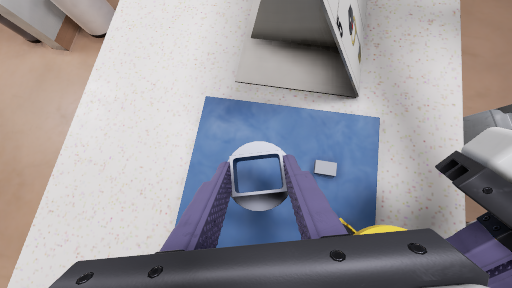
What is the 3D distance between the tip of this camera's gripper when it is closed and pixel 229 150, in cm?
10.4

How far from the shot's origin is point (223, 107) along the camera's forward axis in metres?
0.32

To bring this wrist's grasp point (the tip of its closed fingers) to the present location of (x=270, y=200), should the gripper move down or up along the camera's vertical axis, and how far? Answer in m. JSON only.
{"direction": "down", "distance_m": 0.031}

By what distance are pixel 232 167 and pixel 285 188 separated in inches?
2.09

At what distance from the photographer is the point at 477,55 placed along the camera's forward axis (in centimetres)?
120.2

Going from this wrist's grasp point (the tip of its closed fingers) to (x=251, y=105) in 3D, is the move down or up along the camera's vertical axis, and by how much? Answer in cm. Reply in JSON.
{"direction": "up", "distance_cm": 8.4}

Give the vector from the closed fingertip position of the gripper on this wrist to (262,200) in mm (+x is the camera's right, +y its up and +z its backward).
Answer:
(5, -31, -1)

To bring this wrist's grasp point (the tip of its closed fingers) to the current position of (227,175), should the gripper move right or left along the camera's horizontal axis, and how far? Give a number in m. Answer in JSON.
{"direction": "left", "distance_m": 0.027}

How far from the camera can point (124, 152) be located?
0.33 metres

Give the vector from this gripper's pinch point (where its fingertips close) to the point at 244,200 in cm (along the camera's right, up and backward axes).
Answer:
(-1.3, -3.1, -0.2)

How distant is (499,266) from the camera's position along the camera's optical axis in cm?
14.7

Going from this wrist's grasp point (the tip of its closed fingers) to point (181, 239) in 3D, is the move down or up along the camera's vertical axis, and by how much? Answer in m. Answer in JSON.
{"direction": "down", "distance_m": 0.019}

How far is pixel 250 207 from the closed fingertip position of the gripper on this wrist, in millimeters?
39

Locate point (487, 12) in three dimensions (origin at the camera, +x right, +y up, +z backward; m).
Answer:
(1.403, 0.797, -1.258)

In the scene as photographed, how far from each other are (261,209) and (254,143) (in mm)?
68

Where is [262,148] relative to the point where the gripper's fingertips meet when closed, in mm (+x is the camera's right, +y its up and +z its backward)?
(5, 21, -13)

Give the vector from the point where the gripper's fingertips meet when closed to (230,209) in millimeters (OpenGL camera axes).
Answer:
(-36, -64, -76)

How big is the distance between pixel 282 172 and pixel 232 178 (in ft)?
0.15

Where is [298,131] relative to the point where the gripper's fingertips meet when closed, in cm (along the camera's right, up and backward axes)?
(6.0, 4.3, -9.3)

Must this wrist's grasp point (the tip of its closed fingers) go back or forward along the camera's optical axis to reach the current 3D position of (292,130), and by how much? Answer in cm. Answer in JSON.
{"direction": "forward", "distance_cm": 9.4}
